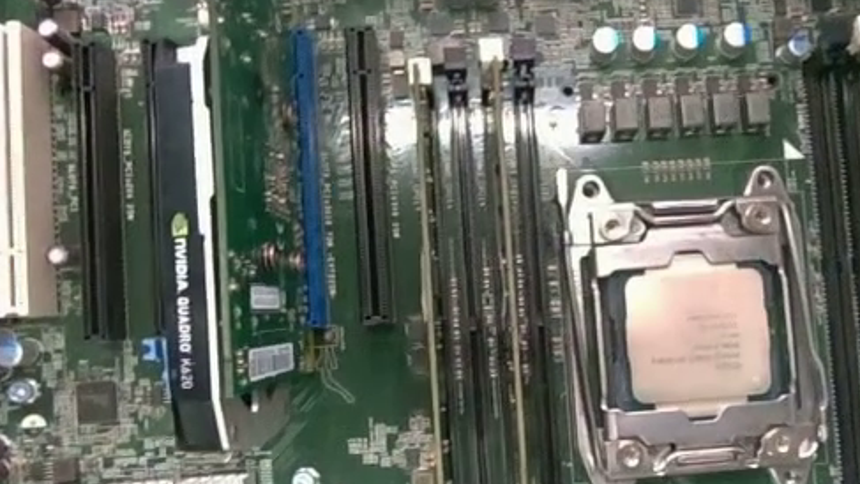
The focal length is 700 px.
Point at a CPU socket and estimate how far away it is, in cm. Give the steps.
Position in the image: (698, 377)
Opposite edges: (567, 342), (813, 324)
Span in pixels = sqrt((813 - 567)**2 + (342 - 324)**2) = 247 px
True span ~ 7.6 cm
Depth = focal length * true span / span in pixels = 700 * 7.6 / 247 = 21.5 cm
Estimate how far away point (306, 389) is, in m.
0.213
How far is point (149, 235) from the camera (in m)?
0.213
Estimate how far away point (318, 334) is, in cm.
21.5
